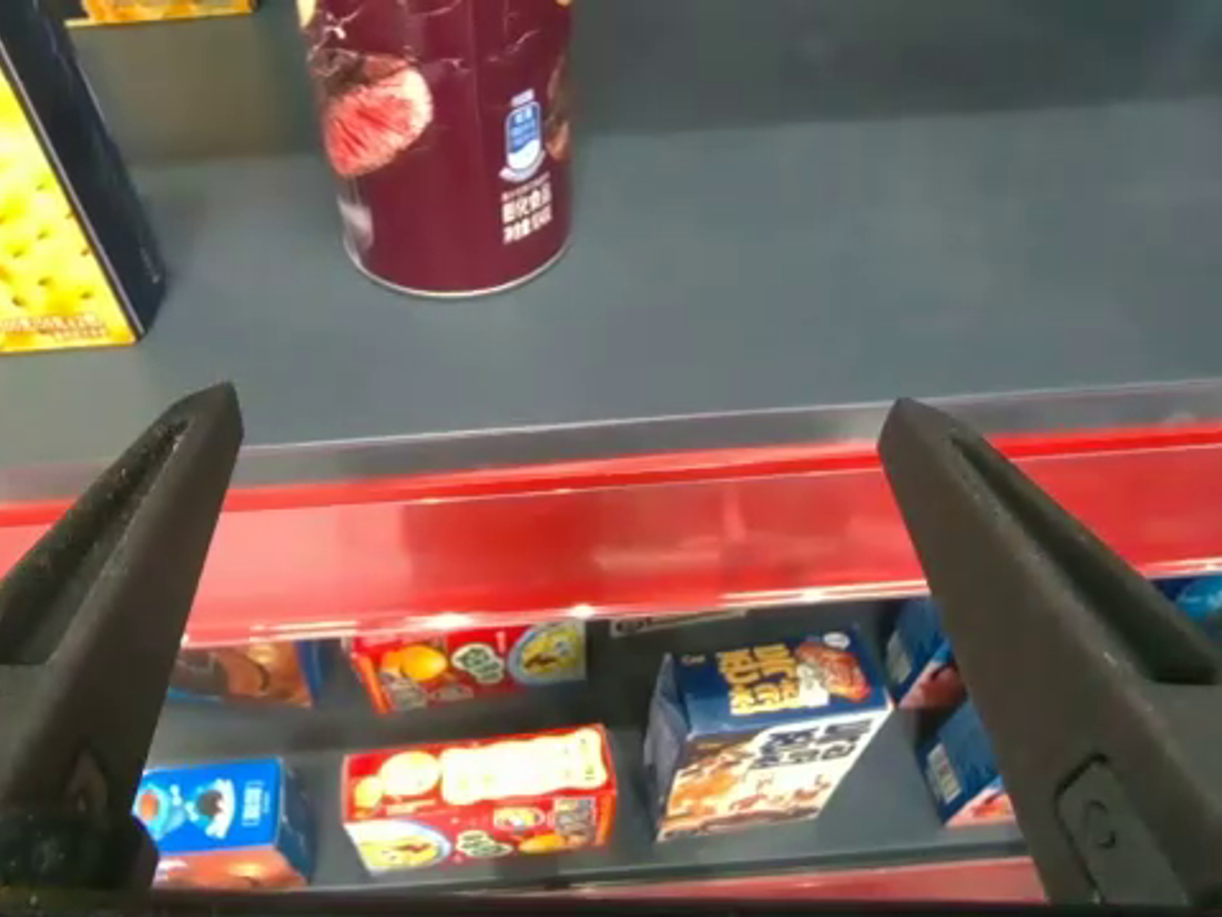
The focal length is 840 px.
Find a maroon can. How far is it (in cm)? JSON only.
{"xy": [439, 72], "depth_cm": 18.7}
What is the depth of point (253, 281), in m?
0.242
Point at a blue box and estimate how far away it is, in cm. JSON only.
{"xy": [767, 709], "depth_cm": 41.6}
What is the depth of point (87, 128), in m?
0.202
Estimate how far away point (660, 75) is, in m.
0.295
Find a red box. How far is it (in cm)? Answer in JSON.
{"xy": [469, 801], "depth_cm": 45.2}
